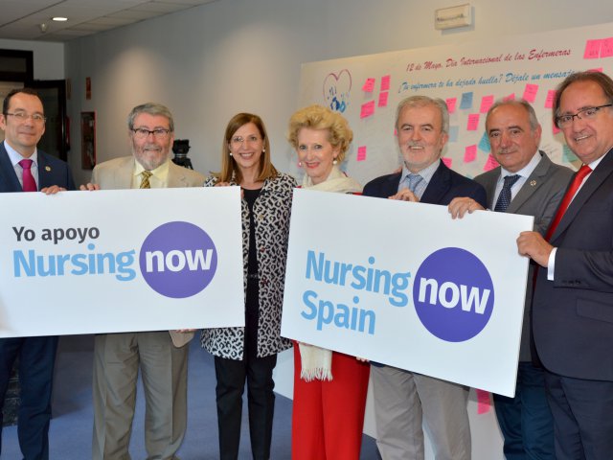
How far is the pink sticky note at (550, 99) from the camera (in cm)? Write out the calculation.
Edge pixels: (552, 89), (547, 108)
Real size ≈ 10.9 cm
Size in the image = √((552 − 547)² + (108 − 89)²) = 20 px
Focal length ≈ 670 px
Distance = focal length × real size / size in the image = 670 × 10.9 / 20 = 365.1 cm
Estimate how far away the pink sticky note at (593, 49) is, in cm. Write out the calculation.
Edge pixels: (592, 39), (592, 58)
Real size ≈ 10.4 cm
Size in the image = 58 − 39 = 19 px
Distance = focal length × real size / size in the image = 670 × 10.4 / 19 = 366.7 cm
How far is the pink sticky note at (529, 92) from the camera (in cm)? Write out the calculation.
Edge pixels: (535, 83), (530, 102)
Real size ≈ 11.1 cm
Size in the image = √((535 − 530)² + (102 − 83)²) = 20 px
Distance = focal length × real size / size in the image = 670 × 11.1 / 20 = 371.9 cm
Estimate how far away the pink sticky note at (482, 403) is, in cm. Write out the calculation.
Edge pixels: (483, 390), (484, 414)
Real size ≈ 12.0 cm
Size in the image = √((484 − 483)² + (414 − 390)²) = 24 px
Distance = focal length × real size / size in the image = 670 × 12.0 / 24 = 335.0 cm
